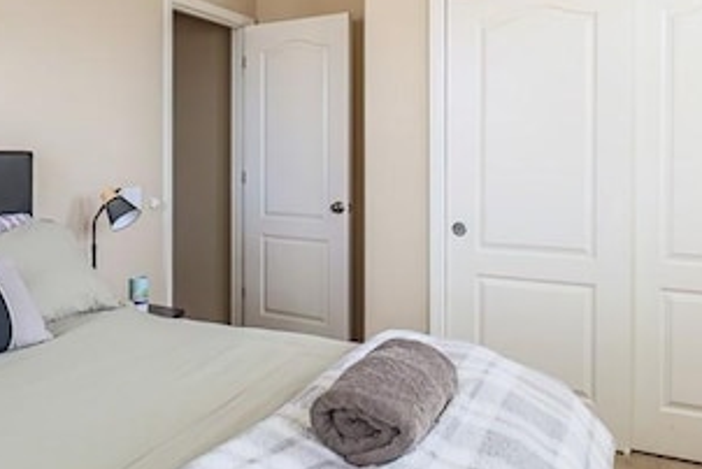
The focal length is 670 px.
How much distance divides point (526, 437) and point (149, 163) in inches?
97.0

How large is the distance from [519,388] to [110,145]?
224 cm

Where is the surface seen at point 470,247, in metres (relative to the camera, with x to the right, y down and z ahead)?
(0.53, 0.05, 3.13)

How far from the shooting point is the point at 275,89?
3876 millimetres

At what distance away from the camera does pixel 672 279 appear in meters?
2.85

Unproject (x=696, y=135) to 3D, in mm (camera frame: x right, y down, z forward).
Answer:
(1355, -403, 2753)

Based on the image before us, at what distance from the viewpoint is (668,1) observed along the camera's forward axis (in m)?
2.72

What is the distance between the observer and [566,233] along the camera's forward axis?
2978mm

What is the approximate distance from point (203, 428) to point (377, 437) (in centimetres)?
38

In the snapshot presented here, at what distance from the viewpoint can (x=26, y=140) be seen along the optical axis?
262cm

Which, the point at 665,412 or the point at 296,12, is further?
the point at 296,12

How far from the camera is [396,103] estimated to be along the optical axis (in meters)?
3.18

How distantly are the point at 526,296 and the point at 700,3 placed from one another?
1.38 meters

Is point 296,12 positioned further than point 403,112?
Yes

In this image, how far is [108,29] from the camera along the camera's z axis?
2990mm

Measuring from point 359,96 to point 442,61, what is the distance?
88 cm

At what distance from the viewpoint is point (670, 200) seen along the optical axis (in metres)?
2.82

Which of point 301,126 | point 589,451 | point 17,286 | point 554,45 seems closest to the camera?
point 589,451

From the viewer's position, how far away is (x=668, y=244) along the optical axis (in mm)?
2846

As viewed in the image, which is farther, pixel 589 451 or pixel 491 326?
pixel 491 326

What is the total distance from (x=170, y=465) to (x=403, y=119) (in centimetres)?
226

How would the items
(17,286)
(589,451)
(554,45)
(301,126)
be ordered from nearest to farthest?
(589,451), (17,286), (554,45), (301,126)

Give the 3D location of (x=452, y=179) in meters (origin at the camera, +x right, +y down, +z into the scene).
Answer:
(0.45, -0.26, 3.11)
